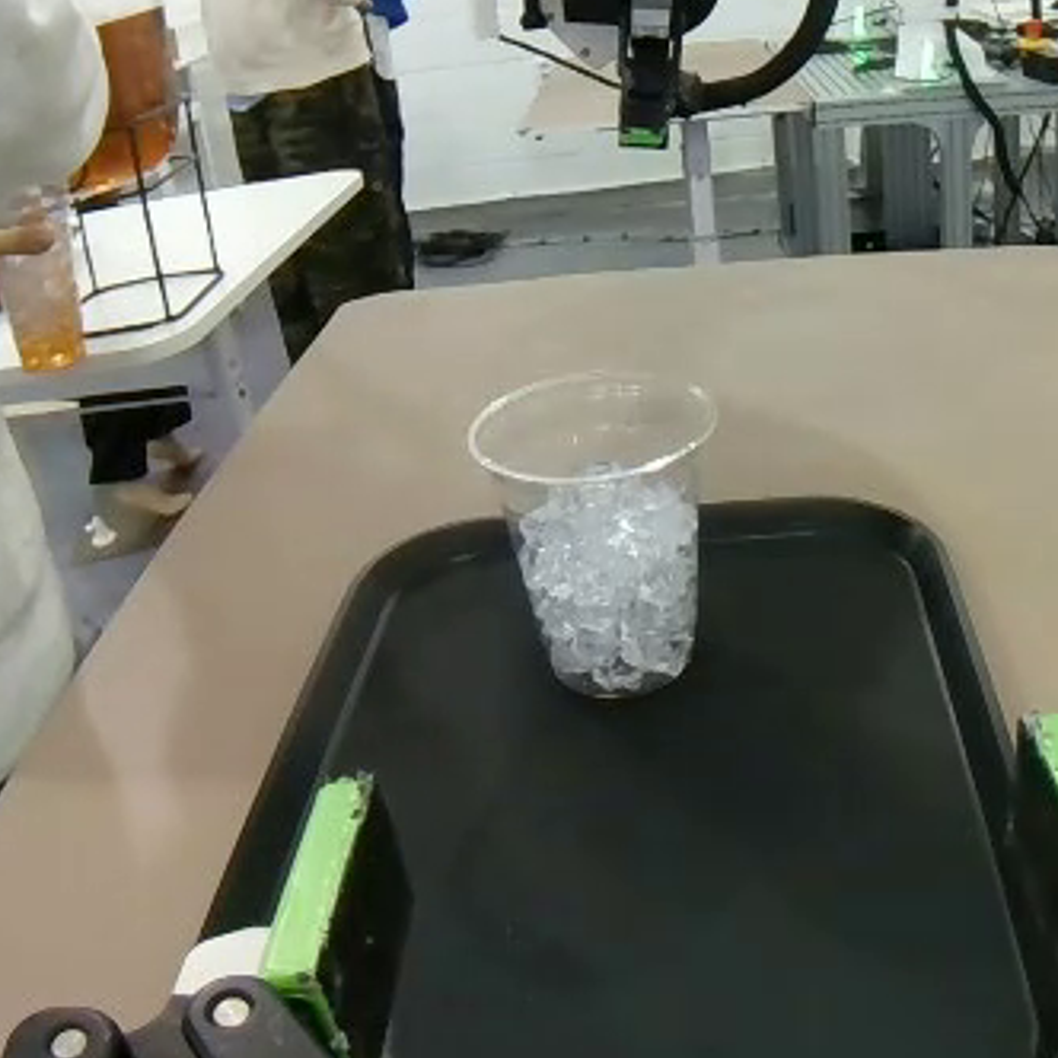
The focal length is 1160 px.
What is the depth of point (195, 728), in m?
0.44
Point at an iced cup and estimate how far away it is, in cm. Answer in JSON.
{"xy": [626, 492], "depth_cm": 39.0}
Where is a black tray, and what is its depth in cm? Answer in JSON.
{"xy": [718, 909], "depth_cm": 34.2}
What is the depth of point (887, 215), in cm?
281.5
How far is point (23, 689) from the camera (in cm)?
50.6
